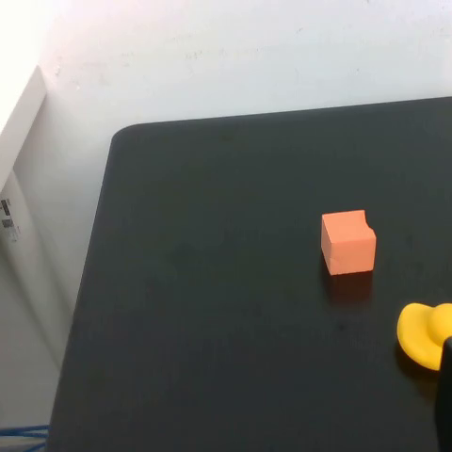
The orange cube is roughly five centimetres across.
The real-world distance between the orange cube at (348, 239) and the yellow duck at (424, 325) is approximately ten centimetres.
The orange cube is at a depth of forty-seven centimetres.
